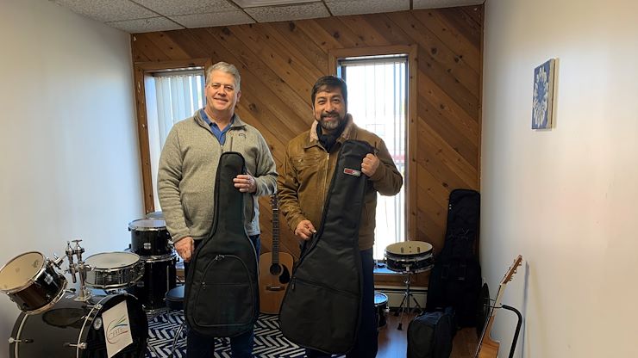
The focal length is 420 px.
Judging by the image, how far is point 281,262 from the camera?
303cm

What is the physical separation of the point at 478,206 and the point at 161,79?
264 cm

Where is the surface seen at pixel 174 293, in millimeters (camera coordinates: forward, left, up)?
(2734, 951, -758)

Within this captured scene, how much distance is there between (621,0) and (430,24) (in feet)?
7.00

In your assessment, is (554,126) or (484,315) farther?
(484,315)

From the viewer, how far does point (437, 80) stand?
2875 millimetres

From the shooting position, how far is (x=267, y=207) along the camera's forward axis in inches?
126

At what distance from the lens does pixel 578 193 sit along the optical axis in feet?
3.44

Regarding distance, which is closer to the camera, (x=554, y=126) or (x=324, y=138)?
(x=554, y=126)

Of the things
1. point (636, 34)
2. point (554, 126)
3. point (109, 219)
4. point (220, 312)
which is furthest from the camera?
point (109, 219)

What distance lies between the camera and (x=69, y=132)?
2.61m

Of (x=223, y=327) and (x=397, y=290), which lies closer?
(x=223, y=327)

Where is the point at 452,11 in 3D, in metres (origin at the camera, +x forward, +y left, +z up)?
(2.79, -0.90, 1.13)

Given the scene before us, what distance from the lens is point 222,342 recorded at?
2568mm

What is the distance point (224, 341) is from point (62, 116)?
1.72 meters

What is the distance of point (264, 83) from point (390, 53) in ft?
3.11

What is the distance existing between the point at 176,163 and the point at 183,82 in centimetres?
180

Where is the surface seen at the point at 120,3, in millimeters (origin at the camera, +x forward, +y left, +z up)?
(2539, 1215, 1073)

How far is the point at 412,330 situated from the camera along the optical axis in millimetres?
2207

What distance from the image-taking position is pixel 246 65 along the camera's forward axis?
3123 millimetres

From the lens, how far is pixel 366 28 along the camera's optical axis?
2918mm

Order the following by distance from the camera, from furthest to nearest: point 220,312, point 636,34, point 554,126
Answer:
1. point 220,312
2. point 554,126
3. point 636,34

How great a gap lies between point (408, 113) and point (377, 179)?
1.46 metres
